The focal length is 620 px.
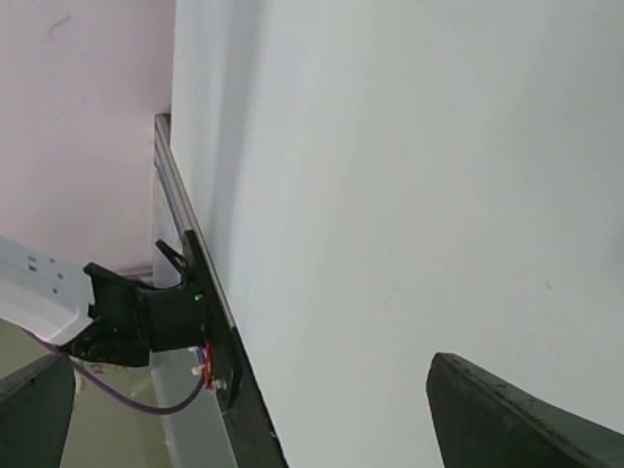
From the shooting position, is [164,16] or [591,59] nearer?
[591,59]

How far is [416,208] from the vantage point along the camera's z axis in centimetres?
26.9

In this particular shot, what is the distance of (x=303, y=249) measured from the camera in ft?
1.284

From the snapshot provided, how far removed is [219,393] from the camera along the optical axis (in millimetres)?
606

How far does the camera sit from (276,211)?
42.9 centimetres

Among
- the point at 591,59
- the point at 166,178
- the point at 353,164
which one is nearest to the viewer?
the point at 591,59

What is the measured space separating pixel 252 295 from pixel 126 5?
0.397m

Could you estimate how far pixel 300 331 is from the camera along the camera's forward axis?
41.0cm

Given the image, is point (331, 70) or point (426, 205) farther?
point (331, 70)

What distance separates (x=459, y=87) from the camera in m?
0.237

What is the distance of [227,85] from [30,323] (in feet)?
0.868

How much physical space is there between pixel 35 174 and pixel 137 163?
0.450 ft

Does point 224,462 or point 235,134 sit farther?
point 224,462

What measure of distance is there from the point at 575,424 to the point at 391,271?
0.195 meters

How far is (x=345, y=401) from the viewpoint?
35.2 centimetres

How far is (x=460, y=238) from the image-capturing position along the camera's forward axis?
0.243 metres

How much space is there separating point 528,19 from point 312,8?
171 millimetres

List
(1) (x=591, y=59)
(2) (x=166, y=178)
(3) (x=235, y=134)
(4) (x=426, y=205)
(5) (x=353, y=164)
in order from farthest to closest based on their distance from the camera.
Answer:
(2) (x=166, y=178) > (3) (x=235, y=134) > (5) (x=353, y=164) > (4) (x=426, y=205) > (1) (x=591, y=59)

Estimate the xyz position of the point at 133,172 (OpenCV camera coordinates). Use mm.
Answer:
(-252, -86, 858)

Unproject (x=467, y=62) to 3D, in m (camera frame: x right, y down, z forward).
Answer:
(0.055, -0.061, 0.232)

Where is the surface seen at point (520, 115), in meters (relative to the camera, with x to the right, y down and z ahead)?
(0.067, -0.038, 0.209)

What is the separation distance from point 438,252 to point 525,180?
0.185 feet

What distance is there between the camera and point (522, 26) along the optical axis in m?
0.206
